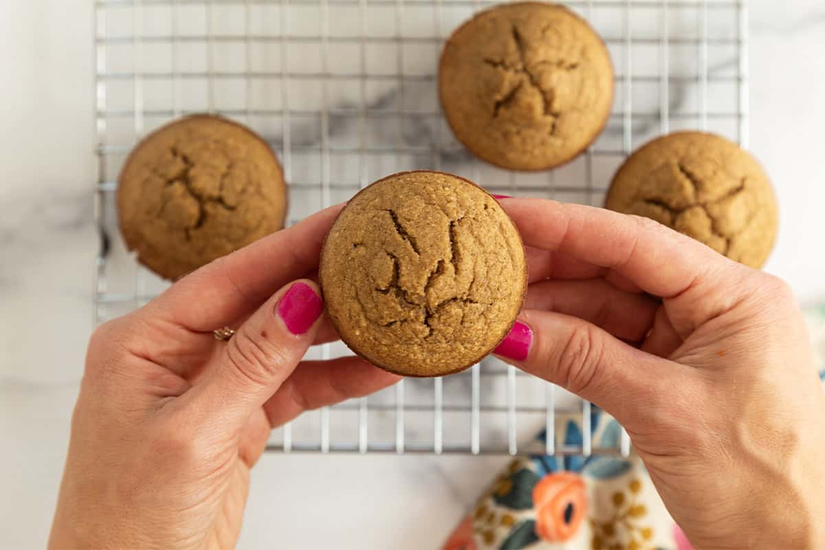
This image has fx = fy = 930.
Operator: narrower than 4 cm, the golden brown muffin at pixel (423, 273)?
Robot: No.
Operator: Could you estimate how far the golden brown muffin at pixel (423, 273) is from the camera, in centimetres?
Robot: 30.4
